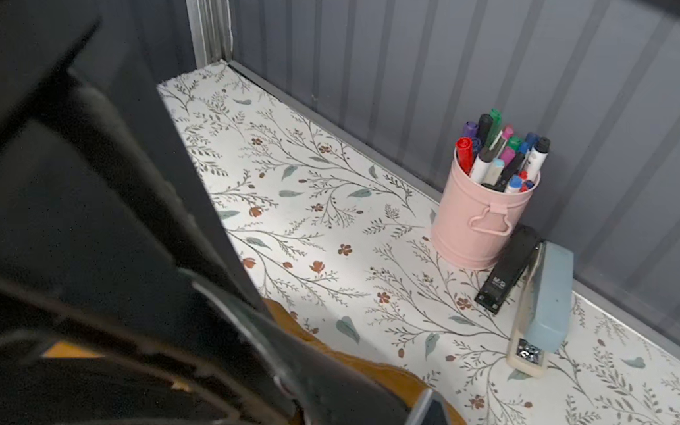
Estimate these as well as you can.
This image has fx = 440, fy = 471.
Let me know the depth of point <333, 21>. About 0.626 meters.
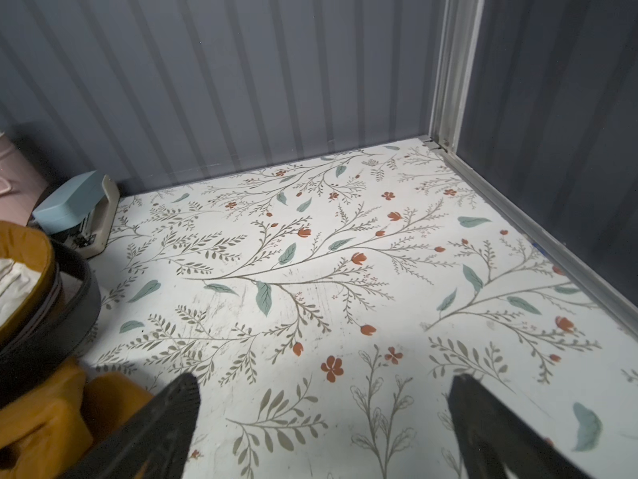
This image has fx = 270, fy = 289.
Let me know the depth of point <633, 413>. About 0.153 meters.
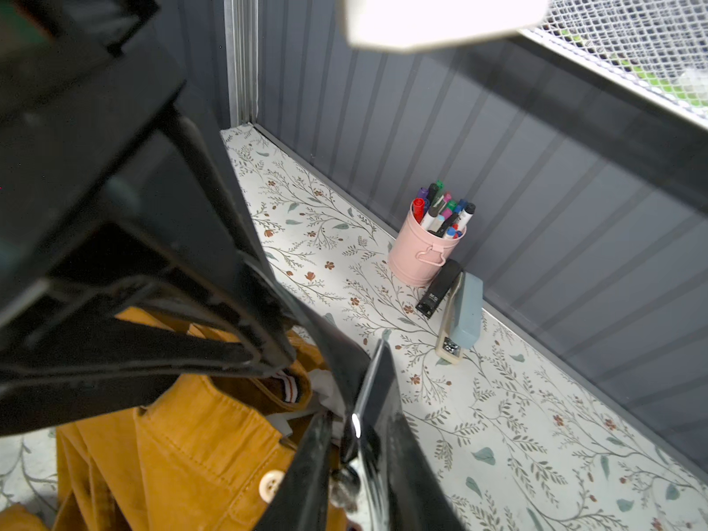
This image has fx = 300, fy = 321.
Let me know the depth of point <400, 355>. About 0.437 meters.
